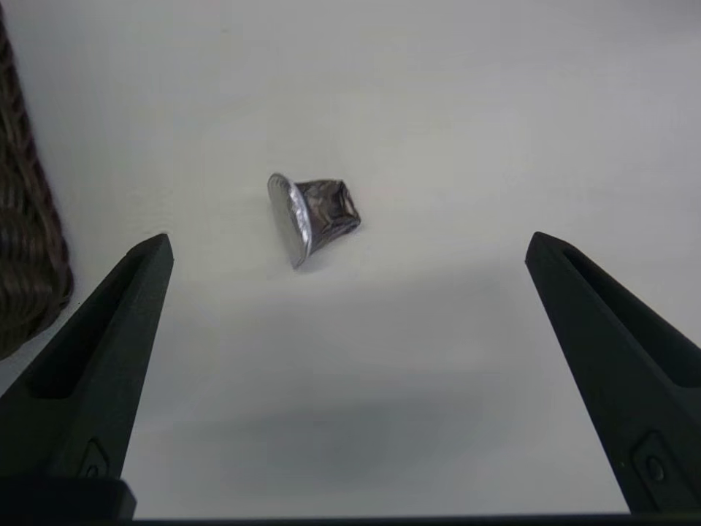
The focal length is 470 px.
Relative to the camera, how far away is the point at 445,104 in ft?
0.615

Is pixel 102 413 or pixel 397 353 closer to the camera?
pixel 102 413

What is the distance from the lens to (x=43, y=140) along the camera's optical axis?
0.637 ft

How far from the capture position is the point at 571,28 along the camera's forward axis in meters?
0.185

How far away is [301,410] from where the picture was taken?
0.191 meters

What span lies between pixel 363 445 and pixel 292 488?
0.035 meters

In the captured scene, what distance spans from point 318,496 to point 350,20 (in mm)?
194

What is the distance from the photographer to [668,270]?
18.3 cm

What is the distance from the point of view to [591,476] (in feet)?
0.606

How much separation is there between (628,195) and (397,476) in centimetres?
14.1

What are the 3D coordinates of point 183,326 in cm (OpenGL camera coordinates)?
(-7.1, -2.7, -19.4)

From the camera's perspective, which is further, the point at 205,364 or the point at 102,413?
the point at 205,364

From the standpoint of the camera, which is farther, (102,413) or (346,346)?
(346,346)

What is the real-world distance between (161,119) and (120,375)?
5.60 inches

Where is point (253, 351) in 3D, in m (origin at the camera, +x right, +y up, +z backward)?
(-0.040, -0.036, -0.192)

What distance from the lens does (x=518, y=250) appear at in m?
0.186

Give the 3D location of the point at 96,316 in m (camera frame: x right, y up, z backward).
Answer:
(-0.049, -0.010, -0.088)

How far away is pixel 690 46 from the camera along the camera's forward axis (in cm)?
18.2

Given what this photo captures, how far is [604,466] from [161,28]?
0.822 feet

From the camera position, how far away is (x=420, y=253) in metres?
0.188

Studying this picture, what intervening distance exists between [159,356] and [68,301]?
4.4 cm
